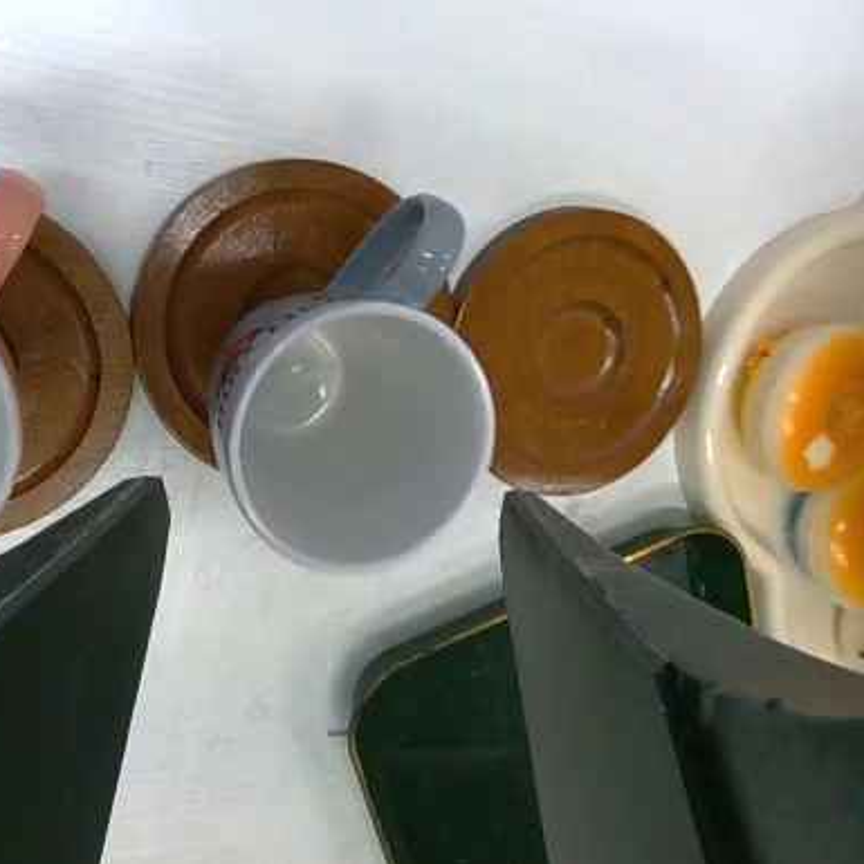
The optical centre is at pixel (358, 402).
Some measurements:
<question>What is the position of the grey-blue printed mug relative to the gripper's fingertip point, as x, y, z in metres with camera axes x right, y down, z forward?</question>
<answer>(0.002, -0.016, 0.138)</answer>
